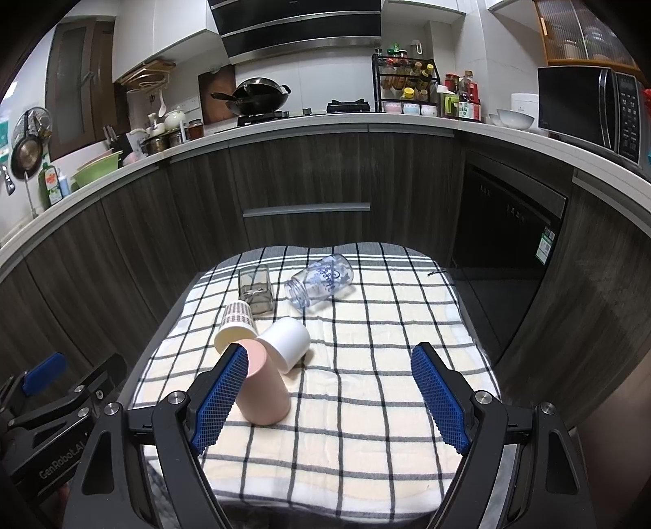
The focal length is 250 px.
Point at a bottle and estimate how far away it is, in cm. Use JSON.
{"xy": [326, 276], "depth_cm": 45.7}
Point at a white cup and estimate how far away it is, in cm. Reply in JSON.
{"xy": [285, 340], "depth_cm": 33.8}
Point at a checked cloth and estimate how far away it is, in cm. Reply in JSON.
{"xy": [358, 449], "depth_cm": 25.7}
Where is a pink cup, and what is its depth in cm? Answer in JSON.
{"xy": [263, 399], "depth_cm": 26.2}
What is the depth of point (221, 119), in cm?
130.9
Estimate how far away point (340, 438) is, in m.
0.27
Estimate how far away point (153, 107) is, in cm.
112.7
